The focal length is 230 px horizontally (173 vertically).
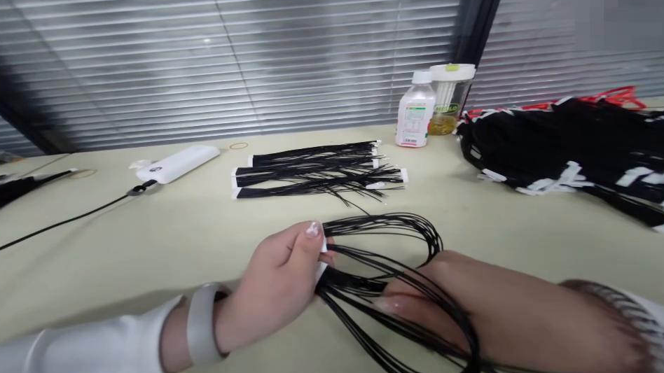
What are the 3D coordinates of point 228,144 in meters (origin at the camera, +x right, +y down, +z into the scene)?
(-0.265, -0.142, 0.558)

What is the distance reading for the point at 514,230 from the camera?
0.899ft

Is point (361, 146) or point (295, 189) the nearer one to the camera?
point (295, 189)

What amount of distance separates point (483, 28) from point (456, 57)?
8.0 cm

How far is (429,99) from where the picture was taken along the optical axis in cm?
38.8

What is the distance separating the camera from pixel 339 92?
59.1cm

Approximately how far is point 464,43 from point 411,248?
58.5 centimetres

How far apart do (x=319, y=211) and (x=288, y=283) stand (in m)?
0.16

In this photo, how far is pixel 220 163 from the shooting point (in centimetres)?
45.2

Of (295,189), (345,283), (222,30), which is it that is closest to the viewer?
(345,283)

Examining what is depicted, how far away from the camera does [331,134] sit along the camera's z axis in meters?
0.59

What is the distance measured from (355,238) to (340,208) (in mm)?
61

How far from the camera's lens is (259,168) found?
429mm

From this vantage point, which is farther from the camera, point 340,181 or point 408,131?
point 408,131

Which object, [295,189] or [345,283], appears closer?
[345,283]

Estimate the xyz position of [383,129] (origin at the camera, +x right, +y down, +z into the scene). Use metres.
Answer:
(0.134, -0.199, 0.585)

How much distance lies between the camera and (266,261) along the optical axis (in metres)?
0.18

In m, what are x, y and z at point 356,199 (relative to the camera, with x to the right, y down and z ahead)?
(0.034, 0.023, 0.339)

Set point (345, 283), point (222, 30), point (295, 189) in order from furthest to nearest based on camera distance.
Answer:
point (222, 30) > point (295, 189) > point (345, 283)

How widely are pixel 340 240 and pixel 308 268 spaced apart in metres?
0.11

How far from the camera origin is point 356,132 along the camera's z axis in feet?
1.92

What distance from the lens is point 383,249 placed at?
0.880 feet

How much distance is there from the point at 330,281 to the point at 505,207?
253mm
